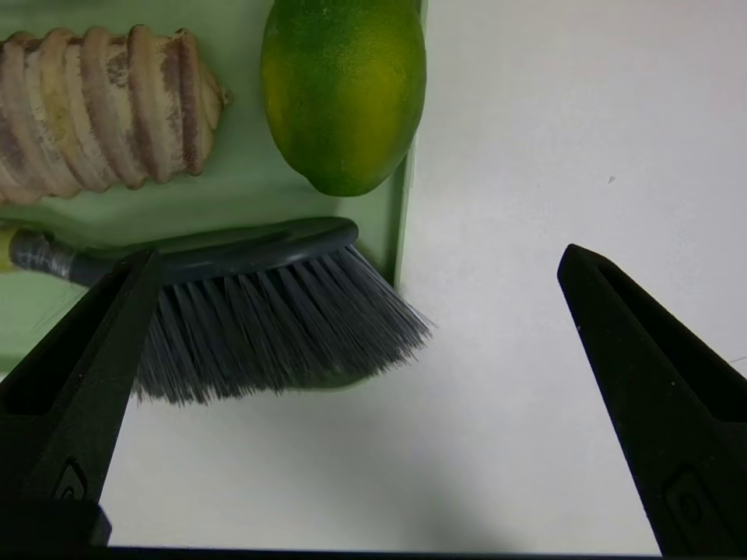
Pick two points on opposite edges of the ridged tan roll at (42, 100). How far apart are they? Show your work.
Physical size ≈ 6.3 cm
Edges: (36, 37), (53, 195)
Apparent size = sqrt((53 - 36)^2 + (195 - 37)^2) = 159 px
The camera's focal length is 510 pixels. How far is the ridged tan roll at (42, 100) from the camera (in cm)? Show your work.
Distance = focal length * physical size / apparent size = 510 * 6.3 / 159 = 20.2 cm
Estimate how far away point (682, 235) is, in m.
0.26
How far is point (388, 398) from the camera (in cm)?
29.0
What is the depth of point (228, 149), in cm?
24.3
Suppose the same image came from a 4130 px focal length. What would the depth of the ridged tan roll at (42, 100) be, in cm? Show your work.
Distance = focal length * physical size / apparent size = 4130 * 6.3 / 159 = 163.6 cm
